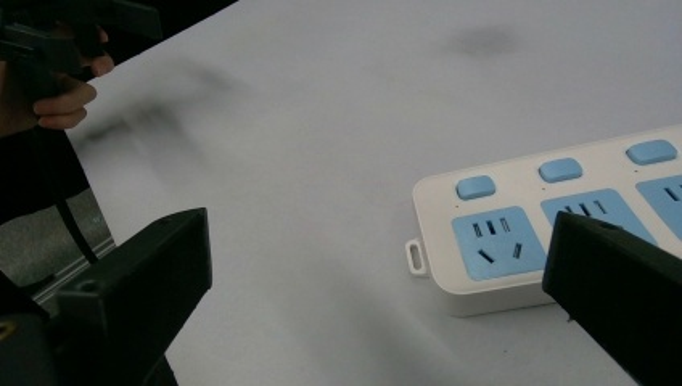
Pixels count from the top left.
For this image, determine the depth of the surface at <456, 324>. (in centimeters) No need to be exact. 17 cm
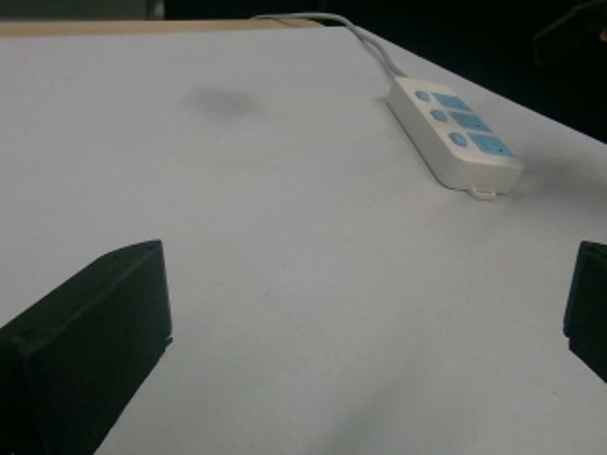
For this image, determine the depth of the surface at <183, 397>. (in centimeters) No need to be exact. 16 cm
